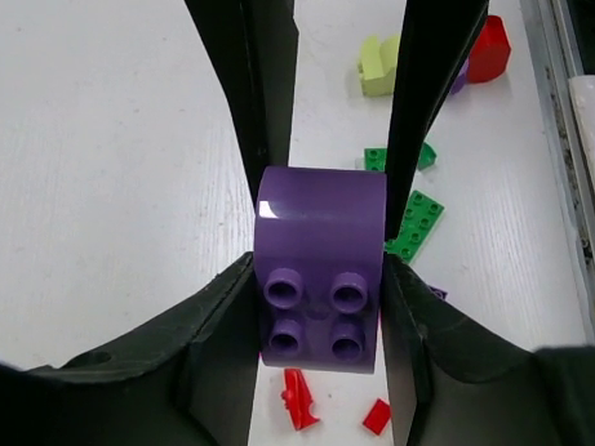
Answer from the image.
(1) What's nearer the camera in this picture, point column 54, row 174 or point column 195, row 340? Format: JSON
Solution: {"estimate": "point column 195, row 340"}
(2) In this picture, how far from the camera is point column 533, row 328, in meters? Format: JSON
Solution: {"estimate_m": 0.407}
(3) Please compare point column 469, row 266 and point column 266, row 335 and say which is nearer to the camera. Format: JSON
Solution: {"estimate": "point column 266, row 335"}
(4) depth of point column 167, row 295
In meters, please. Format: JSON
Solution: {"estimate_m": 0.441}
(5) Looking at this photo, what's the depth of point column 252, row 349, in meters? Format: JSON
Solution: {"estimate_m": 0.126}
